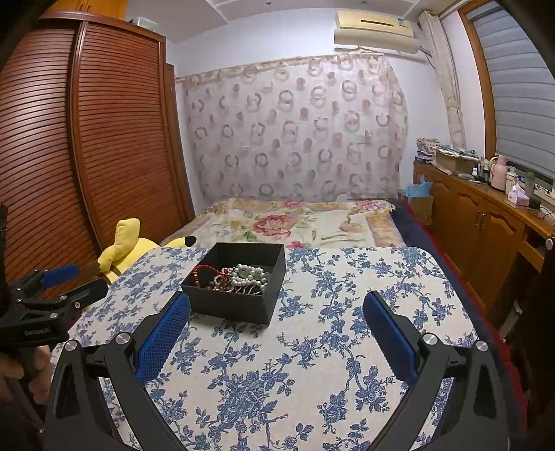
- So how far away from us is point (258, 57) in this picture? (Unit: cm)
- It's about 163.1cm away.
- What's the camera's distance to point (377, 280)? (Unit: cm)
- 32.5cm, roughly.
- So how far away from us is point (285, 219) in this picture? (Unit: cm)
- About 131.8cm from the camera.
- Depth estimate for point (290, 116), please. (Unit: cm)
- Close to 187.6cm.
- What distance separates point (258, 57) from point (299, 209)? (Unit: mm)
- ~1687mm
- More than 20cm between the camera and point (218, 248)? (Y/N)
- Y.
